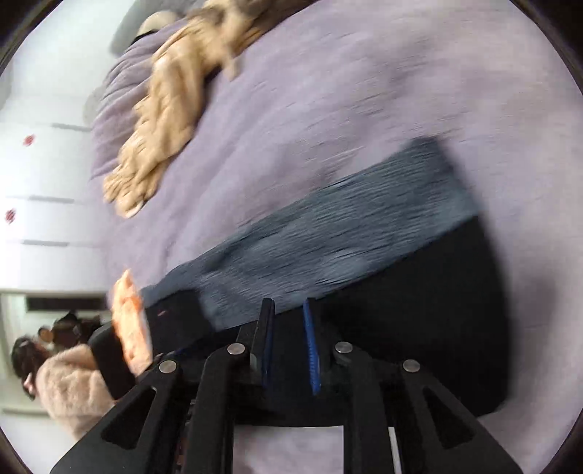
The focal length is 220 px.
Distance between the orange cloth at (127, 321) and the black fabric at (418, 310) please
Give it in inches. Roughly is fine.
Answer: Estimated: 28 inches.
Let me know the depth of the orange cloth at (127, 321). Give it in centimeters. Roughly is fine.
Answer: About 52 centimeters.
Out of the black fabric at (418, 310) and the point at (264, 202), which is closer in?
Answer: the black fabric at (418, 310)
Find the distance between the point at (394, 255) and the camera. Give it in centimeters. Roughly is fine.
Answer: Around 13 centimeters.
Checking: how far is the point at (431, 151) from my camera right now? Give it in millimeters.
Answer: Roughly 106 millimeters.
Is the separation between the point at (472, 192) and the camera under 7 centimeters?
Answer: no
